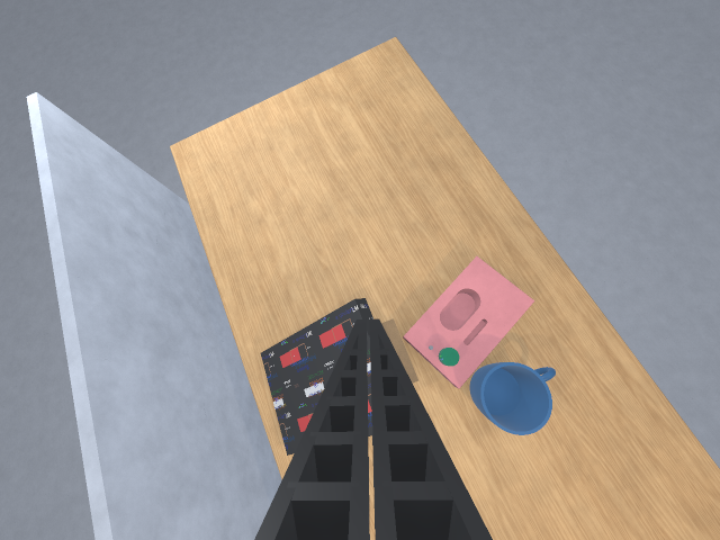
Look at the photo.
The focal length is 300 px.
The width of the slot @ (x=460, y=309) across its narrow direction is 4.3 centimeters.
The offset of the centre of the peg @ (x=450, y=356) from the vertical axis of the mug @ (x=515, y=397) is 9.9 centimeters.
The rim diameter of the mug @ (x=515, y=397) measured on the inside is 8.7 centimeters.
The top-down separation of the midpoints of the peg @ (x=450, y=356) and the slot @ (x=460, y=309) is 8.3 centimeters.
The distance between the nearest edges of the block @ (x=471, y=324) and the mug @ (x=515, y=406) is 0.6 centimeters.
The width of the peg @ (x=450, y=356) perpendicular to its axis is 2.9 centimeters.
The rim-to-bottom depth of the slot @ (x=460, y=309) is 3.9 centimeters.
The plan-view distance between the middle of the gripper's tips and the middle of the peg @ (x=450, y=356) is 9.5 centimeters.
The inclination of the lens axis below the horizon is 73°.
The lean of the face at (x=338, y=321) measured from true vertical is 57°.
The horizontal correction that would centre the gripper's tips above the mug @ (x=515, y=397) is 18.9 centimeters.
